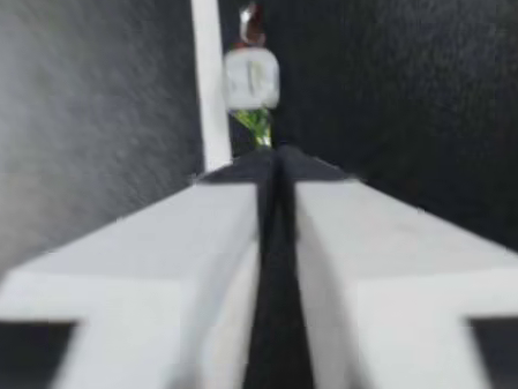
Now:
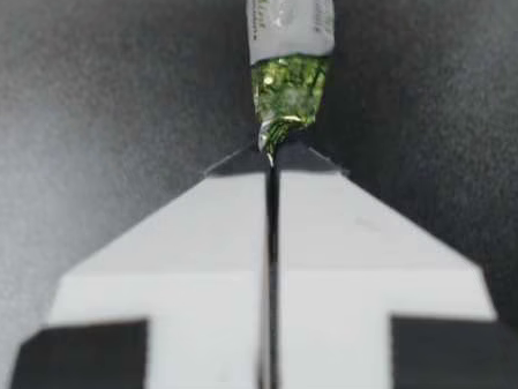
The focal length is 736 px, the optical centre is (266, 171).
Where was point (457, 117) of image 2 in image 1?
out of view
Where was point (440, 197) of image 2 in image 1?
[383, 39]
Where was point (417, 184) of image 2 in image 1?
[353, 22]
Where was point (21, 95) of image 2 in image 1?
out of view
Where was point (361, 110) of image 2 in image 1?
out of view
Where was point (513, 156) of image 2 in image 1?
out of view
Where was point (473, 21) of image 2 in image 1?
out of view
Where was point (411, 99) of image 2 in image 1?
out of view
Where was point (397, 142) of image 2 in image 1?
out of view
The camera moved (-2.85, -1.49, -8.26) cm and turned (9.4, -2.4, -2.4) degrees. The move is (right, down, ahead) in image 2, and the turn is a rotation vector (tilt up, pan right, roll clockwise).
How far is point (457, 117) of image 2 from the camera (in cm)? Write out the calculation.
Match in image 1: out of view, so can't triangulate
Depth by eye ≈ 37.2 cm
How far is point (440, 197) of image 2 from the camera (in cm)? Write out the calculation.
Match in image 1: (383, 39)
Lens distortion: small
Without the rotation = (383, 39) rotated by (-9.4, 2.4, 2.4) degrees = (416, 166)
Disparity in y = 166 − 197 = -31 px
Pixels from centre = 166 − 171 = -5 px
Depth = (focal length × move down − pixels from centre × move ahead) ÷ disparity = (736 × (-1.49) − (-5) × (-8.26)) ÷ (-31) = (-1096.64 − 41.3) ÷ (-31) = -1137.94 ÷ (-31) = 36.7 cm
